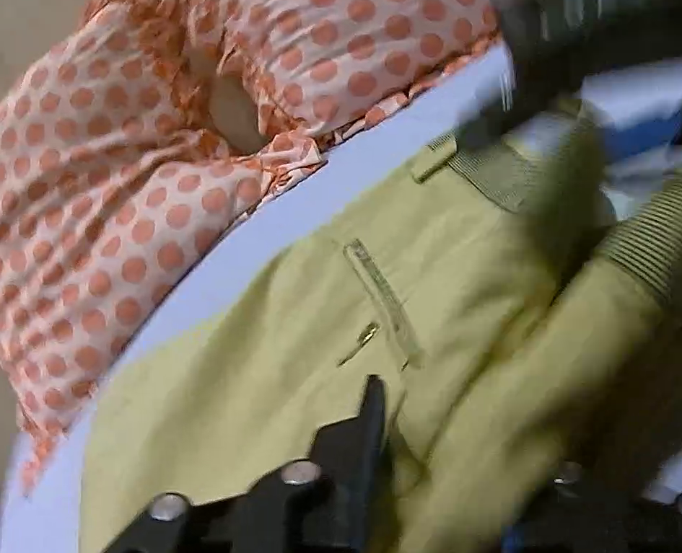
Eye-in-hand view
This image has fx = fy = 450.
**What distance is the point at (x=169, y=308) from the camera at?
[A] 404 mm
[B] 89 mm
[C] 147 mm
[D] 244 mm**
A

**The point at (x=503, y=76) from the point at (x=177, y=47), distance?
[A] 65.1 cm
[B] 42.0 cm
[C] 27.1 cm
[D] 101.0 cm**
B

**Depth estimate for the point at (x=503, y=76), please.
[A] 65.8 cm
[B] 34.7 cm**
B

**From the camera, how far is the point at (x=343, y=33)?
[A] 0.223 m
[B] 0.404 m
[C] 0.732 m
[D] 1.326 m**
B

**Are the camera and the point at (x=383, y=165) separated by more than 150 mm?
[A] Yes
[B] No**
A

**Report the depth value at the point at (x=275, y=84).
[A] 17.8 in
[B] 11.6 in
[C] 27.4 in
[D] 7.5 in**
A

